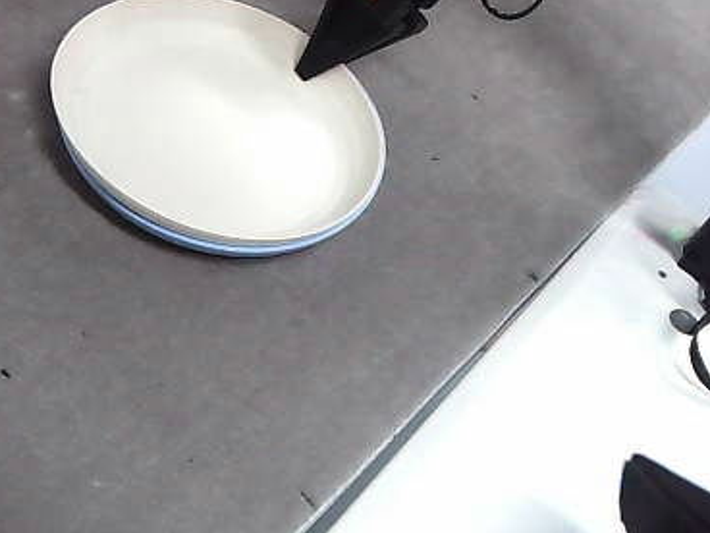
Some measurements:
For the white plate at (184, 109), what's the left/right correction for the gripper in cm? -> left: 7.3 centimetres
What's the forward offset of the white plate at (184, 109) from the fingertips along the tool axis in cm? -> 44.3 centimetres
